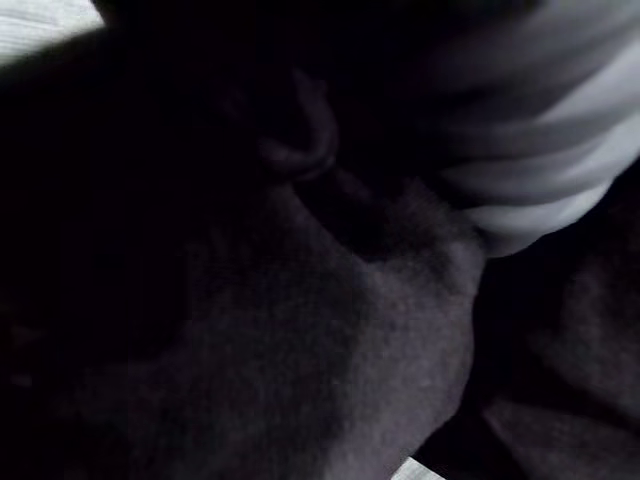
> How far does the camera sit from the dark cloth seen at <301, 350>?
About 6.2 centimeters
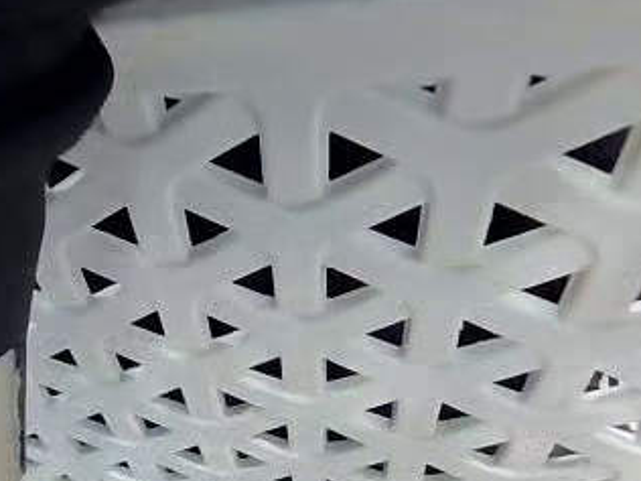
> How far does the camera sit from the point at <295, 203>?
About 8.6 centimeters
